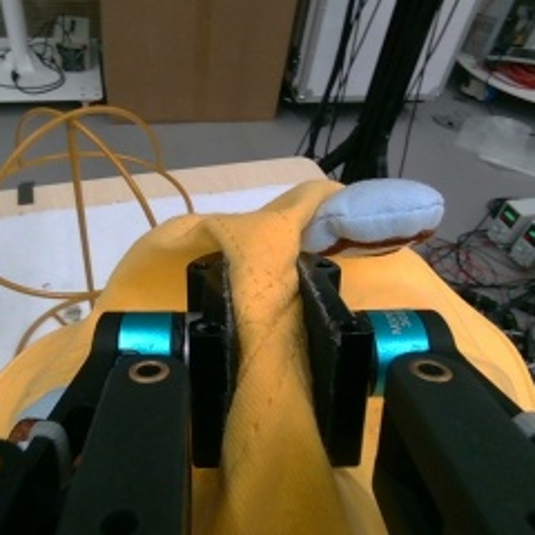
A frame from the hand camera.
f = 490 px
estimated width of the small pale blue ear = 1.8 cm
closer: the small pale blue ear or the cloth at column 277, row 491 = The cloth
